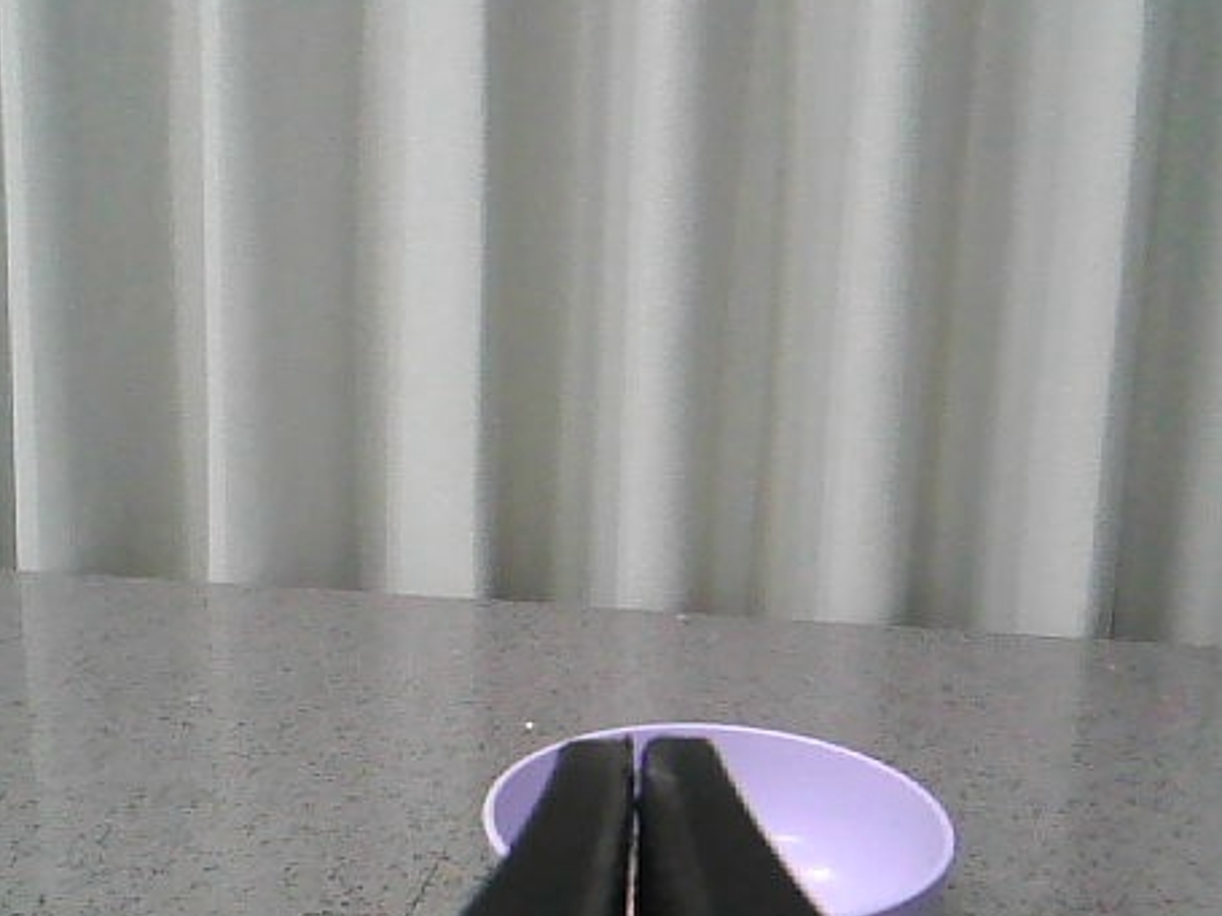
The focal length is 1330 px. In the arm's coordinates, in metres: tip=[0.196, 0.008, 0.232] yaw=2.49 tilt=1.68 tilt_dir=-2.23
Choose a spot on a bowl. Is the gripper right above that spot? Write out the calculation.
Bowl: pixel (852, 828)
Where the gripper would land: below the image
Gap right in the image ≈ 0.075 m
Gap up in the image ≈ 0.268 m
Image right, in the arm's axes = (cos(yaw), sin(yaw)) = (cos(2.49), sin(2.49)) = (-0.795, 0.606)
Image up, in the arm's axes = (-sin(yaw), cos(yaw)) = (-0.606, -0.795)
Move = gap right * image right + gap up * image up = 0.075 * (-0.795, 0.606) + 0.268 * (-0.606, -0.795) = (-0.222, -0.168) m
Target = tip + move = (0.196, 0.008) + (-0.222, -0.168) = (-0.026, -0.160) m
Distance to move = sqrt((-0.222)^2 + (-0.168)^2) = 0.278 m
Lined up (within 0.02 m)? 0.278 >= 0.02, so no
